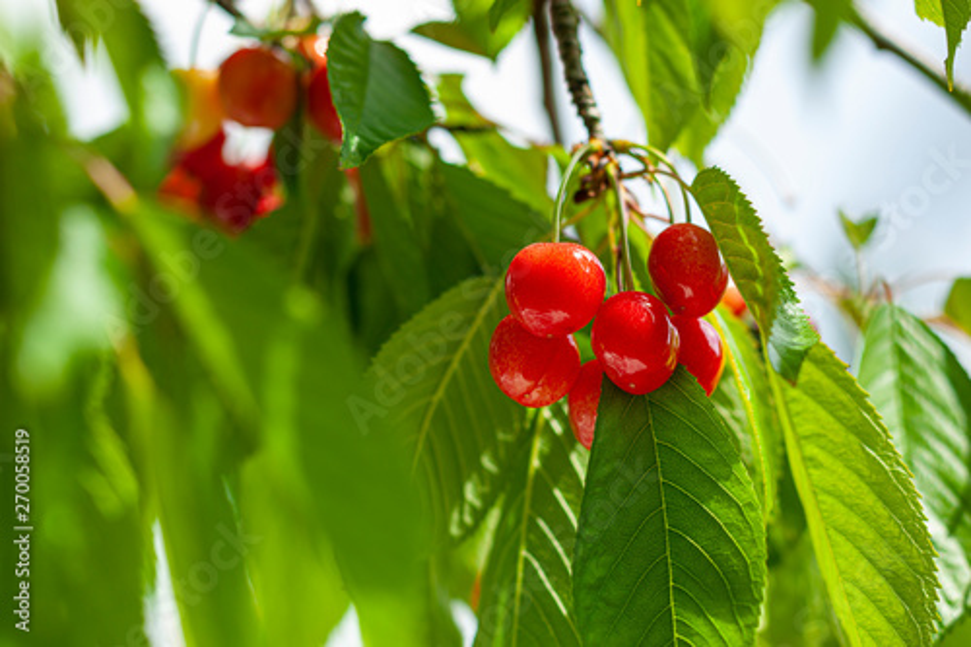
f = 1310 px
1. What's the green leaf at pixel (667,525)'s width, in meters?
0.038m
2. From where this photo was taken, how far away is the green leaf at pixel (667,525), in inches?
10.7in
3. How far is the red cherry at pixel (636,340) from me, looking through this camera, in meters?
0.272m
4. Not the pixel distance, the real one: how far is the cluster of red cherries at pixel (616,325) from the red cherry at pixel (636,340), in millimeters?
6mm
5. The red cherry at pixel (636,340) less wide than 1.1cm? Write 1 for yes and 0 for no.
0
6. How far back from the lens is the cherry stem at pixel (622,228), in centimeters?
29.7cm
